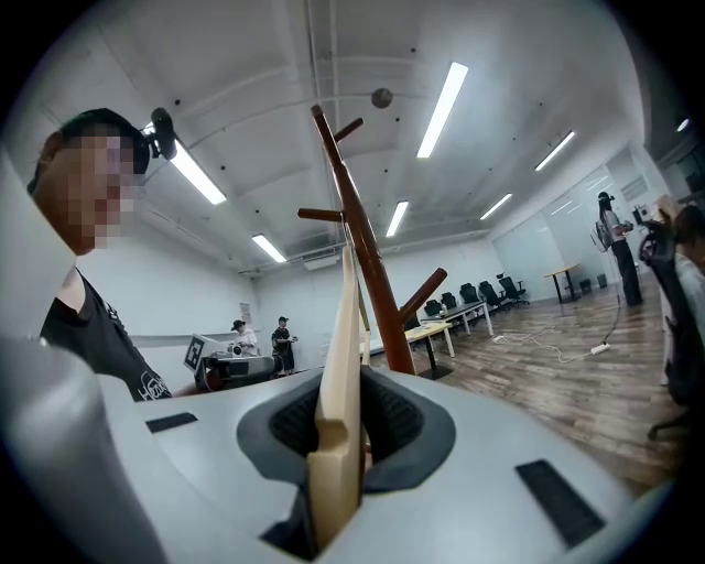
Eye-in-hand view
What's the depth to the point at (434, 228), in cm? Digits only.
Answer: 445.5
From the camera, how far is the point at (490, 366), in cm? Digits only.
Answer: 168.6
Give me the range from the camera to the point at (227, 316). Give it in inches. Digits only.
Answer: 120.1
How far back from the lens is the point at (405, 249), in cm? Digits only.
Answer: 470.0
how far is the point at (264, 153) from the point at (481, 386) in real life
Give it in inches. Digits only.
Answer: 152.7
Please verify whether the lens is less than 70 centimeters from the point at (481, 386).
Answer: no
